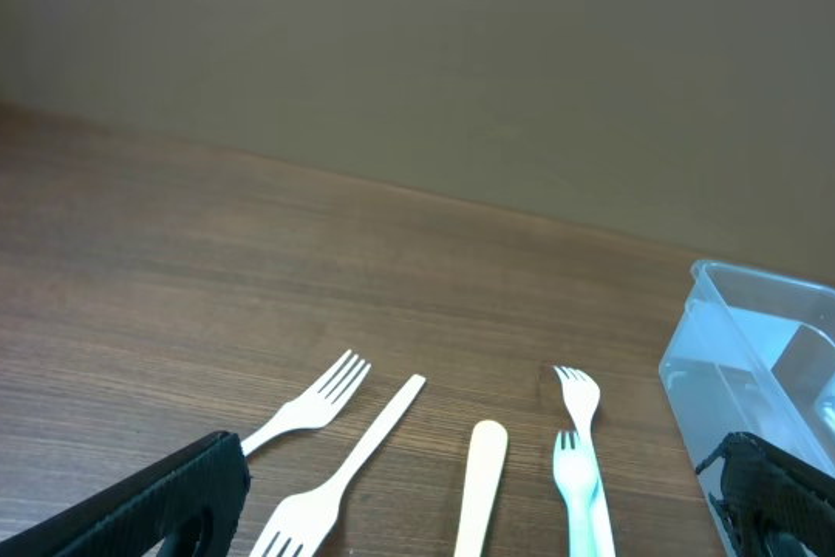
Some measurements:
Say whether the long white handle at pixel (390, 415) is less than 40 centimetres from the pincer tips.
yes

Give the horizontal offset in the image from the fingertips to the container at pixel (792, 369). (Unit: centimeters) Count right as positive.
+25

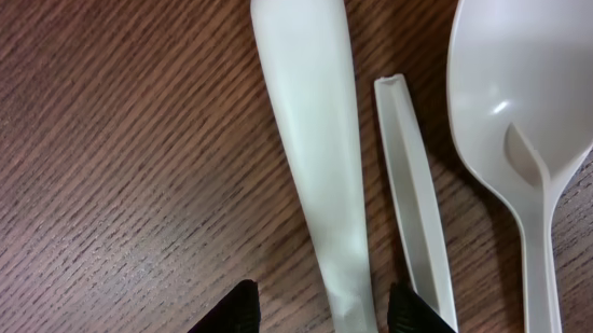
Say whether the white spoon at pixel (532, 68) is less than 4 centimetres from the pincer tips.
no

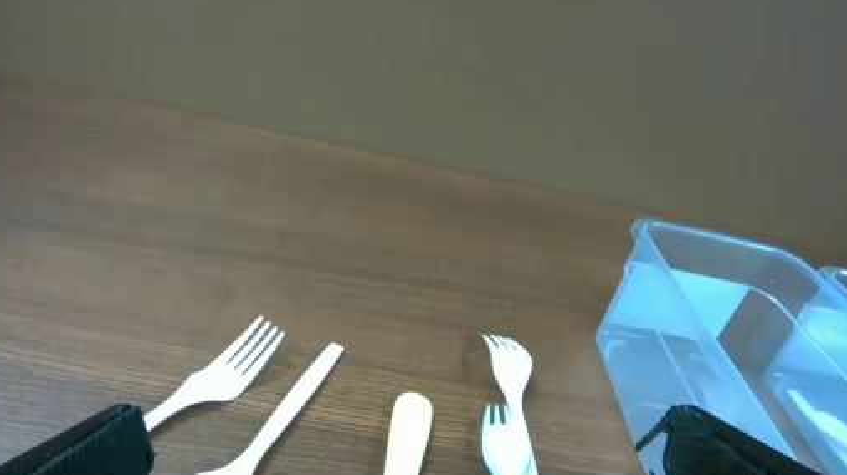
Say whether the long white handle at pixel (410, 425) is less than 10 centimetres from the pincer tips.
no

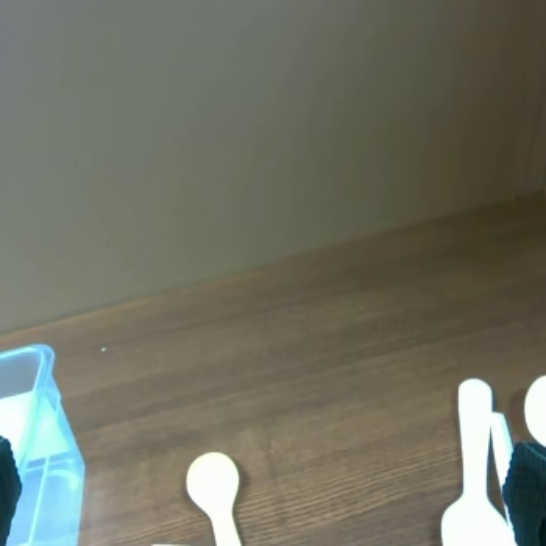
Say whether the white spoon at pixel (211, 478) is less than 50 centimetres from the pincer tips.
yes

